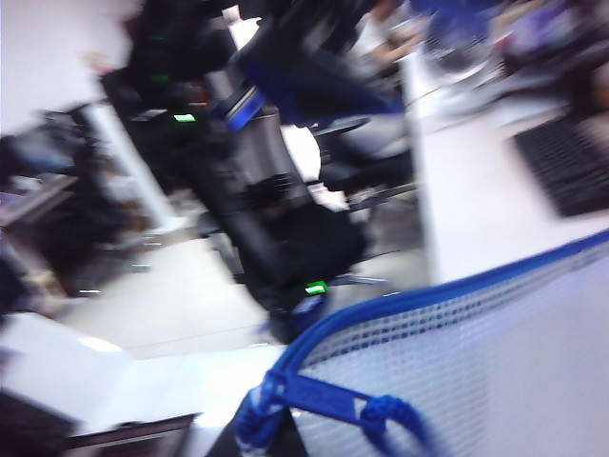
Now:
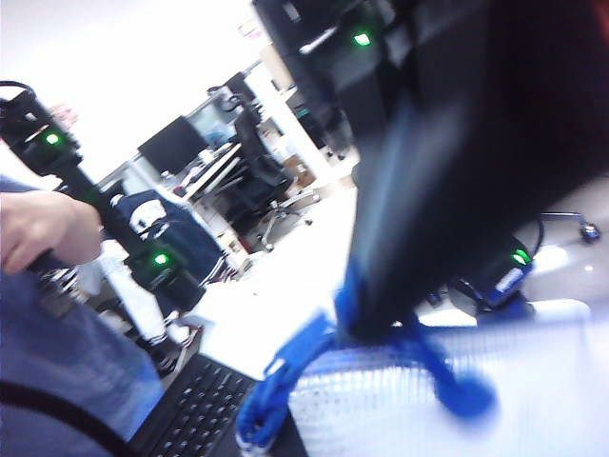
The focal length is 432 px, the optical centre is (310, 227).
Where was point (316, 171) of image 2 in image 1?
[161, 218]
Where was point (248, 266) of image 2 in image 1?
[69, 311]
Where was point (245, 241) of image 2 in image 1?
[68, 283]
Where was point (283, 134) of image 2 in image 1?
[128, 175]
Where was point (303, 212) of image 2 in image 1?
[139, 258]
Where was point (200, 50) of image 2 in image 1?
[45, 72]
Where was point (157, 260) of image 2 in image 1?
out of view
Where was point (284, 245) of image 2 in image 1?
[112, 291]
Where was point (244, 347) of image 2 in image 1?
[50, 382]
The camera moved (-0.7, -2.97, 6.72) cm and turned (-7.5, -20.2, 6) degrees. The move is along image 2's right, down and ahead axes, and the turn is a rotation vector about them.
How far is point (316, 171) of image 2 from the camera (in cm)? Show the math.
Same point in image 1: (161, 218)
Lens distortion: small
Without the rotation = (161, 218) rotated by (7.5, 20.2, -6) degrees = (315, 170)
Parallax in x = 315 - 316 = -1 px, too small to triangulate
Estimated depth ≈ 374.3 cm
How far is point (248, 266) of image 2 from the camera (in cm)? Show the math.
Same point in image 1: (69, 311)
Lens distortion: small
Without the rotation = (69, 311) rotated by (7.5, 20.2, -6) degrees = (250, 261)
Parallax in y = 261 - 266 = -5 px, too small to triangulate
Estimated depth ≈ 343.7 cm
